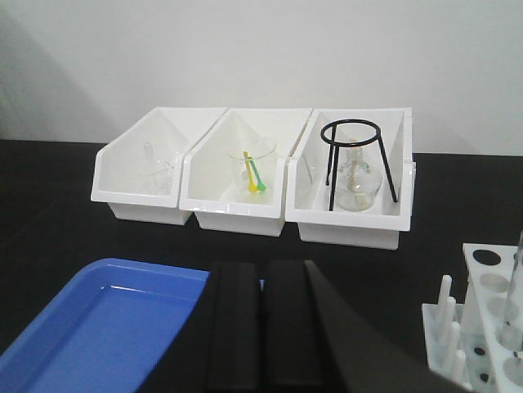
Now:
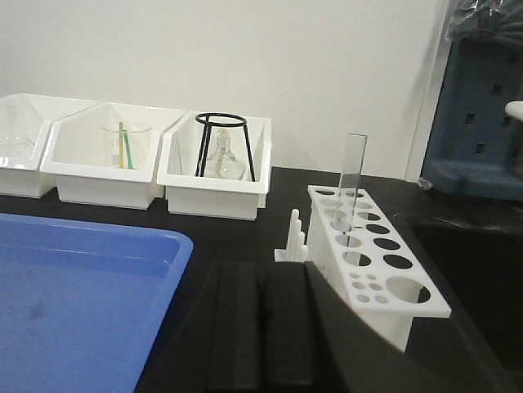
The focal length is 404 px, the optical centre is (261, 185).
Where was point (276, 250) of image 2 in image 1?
[424, 306]
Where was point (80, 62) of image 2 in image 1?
[203, 67]
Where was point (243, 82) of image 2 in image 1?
[375, 64]
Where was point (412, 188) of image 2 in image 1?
out of view
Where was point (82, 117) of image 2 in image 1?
[210, 140]
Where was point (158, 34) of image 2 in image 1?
[275, 26]
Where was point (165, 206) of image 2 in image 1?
[296, 233]
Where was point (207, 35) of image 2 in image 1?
[330, 17]
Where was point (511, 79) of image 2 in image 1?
out of view
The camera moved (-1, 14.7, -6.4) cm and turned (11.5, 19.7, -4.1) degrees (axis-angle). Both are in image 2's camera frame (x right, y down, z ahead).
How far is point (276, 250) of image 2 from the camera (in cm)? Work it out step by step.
Same point in image 1: (424, 306)
Lens distortion: small
With the camera's turn undone = (424, 306) rotated by (-11.5, -19.7, 4.1) degrees = (272, 396)
Disparity in y = 396 - 250 = 146 px
Pixels from centre = 396 - 185 = 211 px
Depth = (focal length · move down - pixels from centre · move ahead) / disparity = (404 · 14.7 - 211 · (-6.4)) / 146 = (5938.8 - (-1350.4)) / 146 = 7289.2 / 146 = 49.9 cm
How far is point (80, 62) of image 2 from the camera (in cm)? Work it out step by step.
Same point in image 1: (203, 67)
Lens distortion: small
With the camera's turn undone = (203, 67) rotated by (-11.5, -19.7, 4.1) degrees = (60, 134)
Disparity in y = 134 - 62 = 72 px
Pixels from centre = 134 - 185 = -51 px
Depth = (focal length · move down - pixels from centre · move ahead) / disparity = (404 · 14.7 - (-51) · (-6.4)) / 72 = (5938.8 - 326.4) / 72 = 5612.4 / 72 = 77.9 cm
